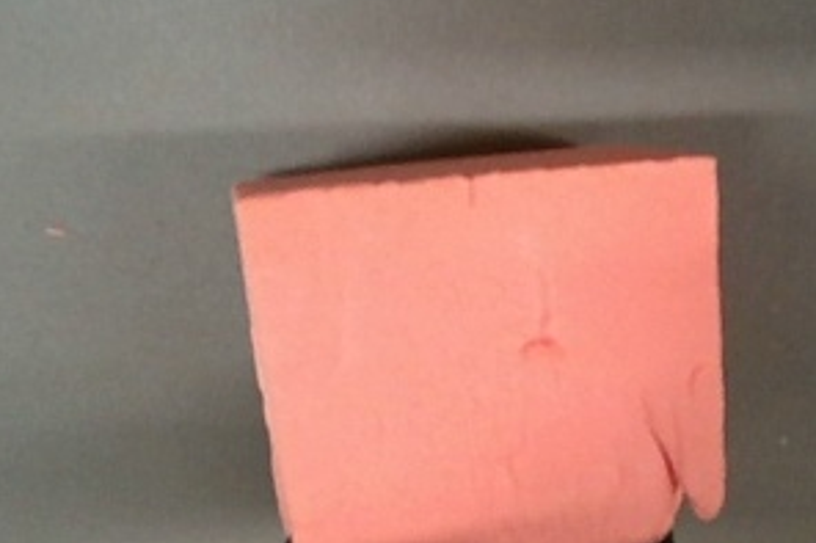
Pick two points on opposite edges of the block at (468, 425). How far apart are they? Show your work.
Actual span ≈ 5.8 cm
Edges: (272, 451), (720, 393)
Span in pixels = √((720 - 272)² + (451 - 393)²) = 452 px
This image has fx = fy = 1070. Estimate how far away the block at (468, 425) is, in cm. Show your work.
Distance = focal length · actual span / span in pixels = 1070 · 5.8 / 452 = 13.7 cm
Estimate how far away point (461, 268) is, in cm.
13.1
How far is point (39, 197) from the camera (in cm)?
18.5
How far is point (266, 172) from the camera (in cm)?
18.5
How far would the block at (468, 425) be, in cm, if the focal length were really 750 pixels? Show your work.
Distance = focal length · actual span / span in pixels = 750 · 5.8 / 452 = 9.6 cm
